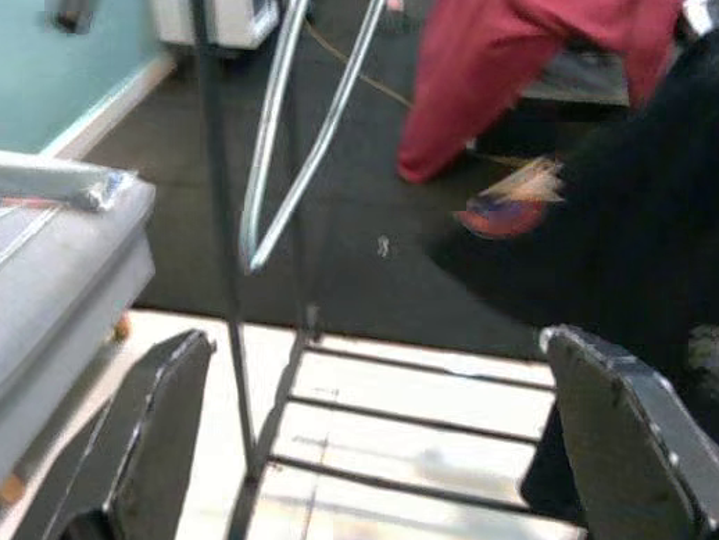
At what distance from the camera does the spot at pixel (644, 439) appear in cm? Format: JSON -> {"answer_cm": 7.8}
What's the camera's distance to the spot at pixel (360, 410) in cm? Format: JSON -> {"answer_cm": 94.1}
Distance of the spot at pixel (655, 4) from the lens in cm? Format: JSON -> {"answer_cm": 123.2}
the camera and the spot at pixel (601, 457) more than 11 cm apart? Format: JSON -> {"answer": false}
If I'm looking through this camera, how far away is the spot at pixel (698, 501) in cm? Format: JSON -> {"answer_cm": 6.7}
